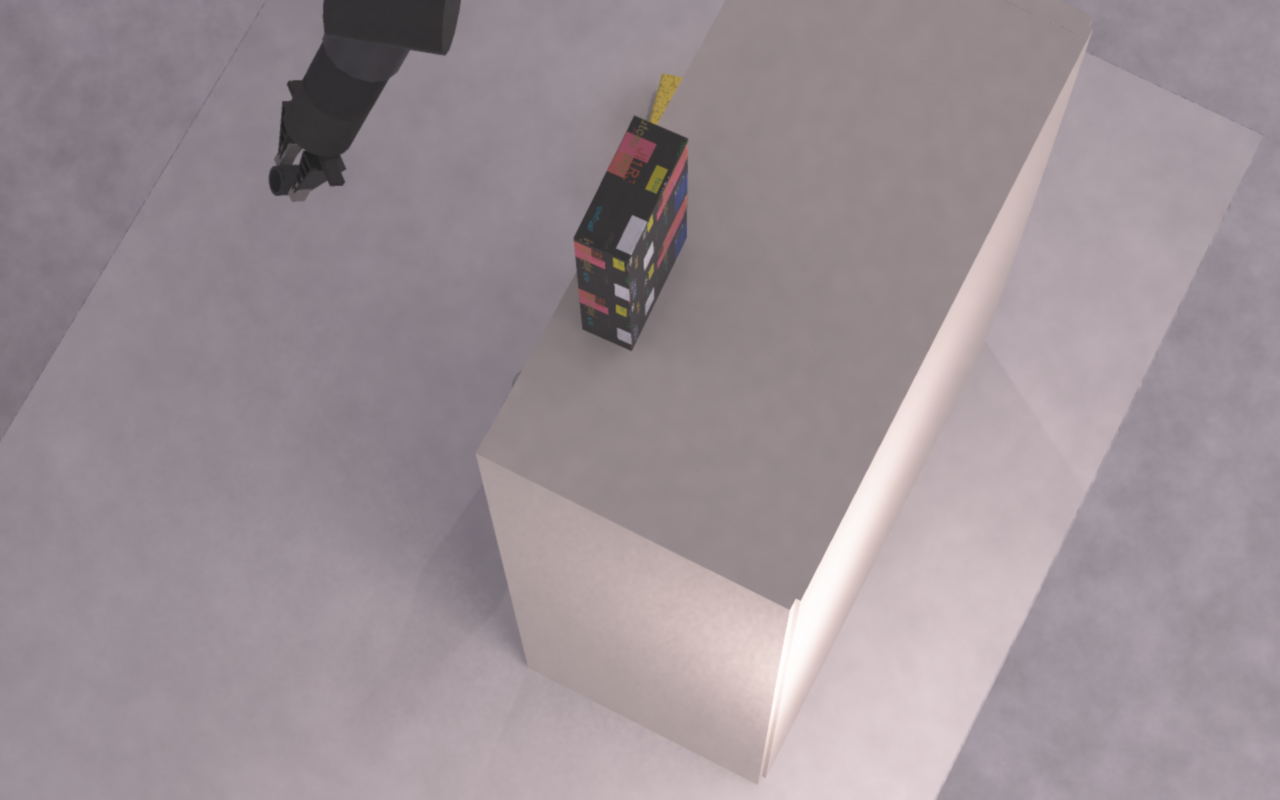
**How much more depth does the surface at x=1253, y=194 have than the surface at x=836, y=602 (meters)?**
Taking the surface at x=836, y=602 as the reference, the surface at x=1253, y=194 is farther away by 1.21 m.

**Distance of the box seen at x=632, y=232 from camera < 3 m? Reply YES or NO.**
YES

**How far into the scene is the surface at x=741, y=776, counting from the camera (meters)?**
The surface at x=741, y=776 is at a depth of 2.63 m.

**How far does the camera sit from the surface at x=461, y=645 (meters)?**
From the viewpoint of this photo, the surface at x=461, y=645 is 2.67 m away.

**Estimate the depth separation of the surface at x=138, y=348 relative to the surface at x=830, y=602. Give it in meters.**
The camera's distance to the surface at x=138, y=348 is greater than its distance to the surface at x=830, y=602 by 0.47 m.

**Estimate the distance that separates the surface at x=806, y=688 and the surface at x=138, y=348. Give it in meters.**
The distance from the surface at x=806, y=688 to the surface at x=138, y=348 is 0.71 m.

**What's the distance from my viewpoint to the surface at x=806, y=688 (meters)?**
Looking through the camera, the surface at x=806, y=688 is about 2.57 m away.

